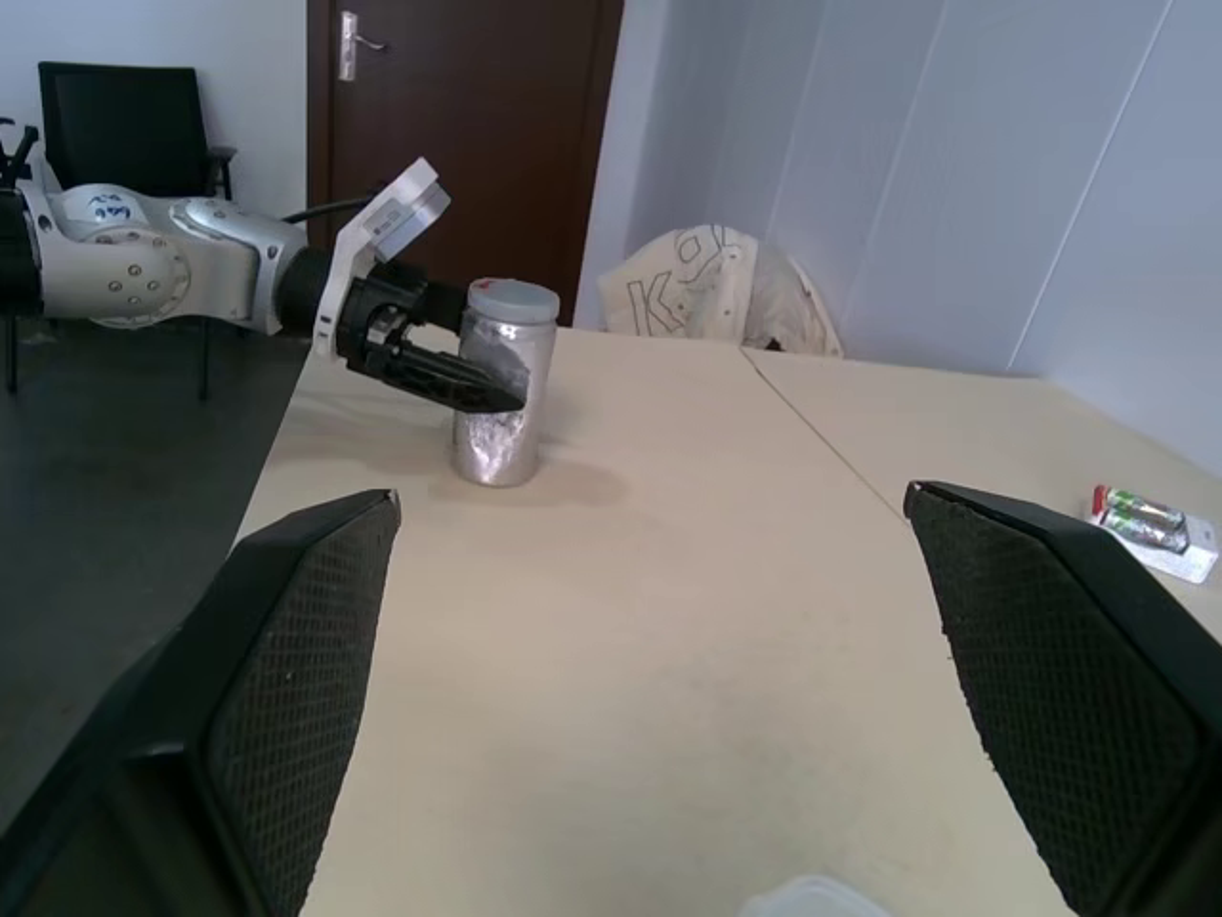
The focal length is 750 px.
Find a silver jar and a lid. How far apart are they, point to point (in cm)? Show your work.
Silver jar: pixel (506, 339), depth ≈ 39.3 cm
Lid: pixel (506, 300), depth ≈ 39.2 cm
Gap across the image ≈ 2.0 cm
Depth gap = 39.3 - 39.2 = 0.1 cm
Distance = √(gap across the image² + depth gap²) = √(2.0² + 0.1²) = 2.0 cm
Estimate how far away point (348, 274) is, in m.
0.378
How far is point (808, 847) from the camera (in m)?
0.257
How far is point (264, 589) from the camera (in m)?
0.069
